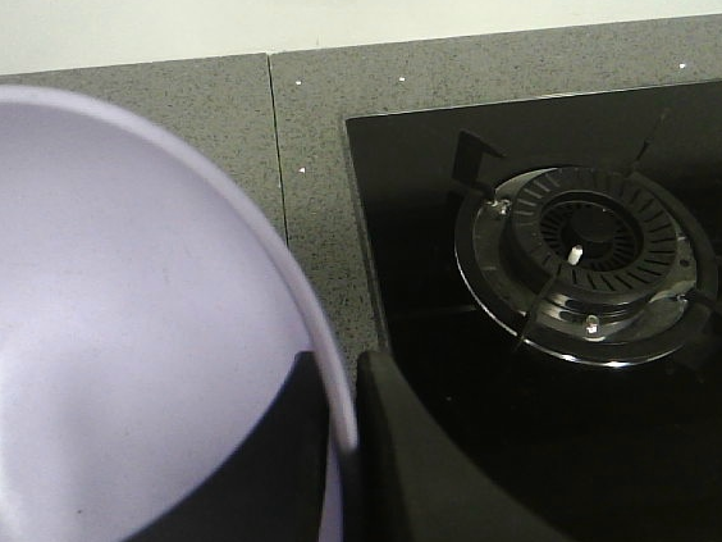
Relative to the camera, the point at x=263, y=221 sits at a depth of 11.8 centimeters.
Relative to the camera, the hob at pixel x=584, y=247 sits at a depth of 43.0 centimeters.
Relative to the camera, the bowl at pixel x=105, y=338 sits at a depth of 17.9 centimeters.
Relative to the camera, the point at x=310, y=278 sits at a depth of 45.5 centimeters.
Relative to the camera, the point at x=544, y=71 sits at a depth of 58.9 centimeters.
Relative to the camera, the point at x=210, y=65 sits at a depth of 59.0 centimeters.
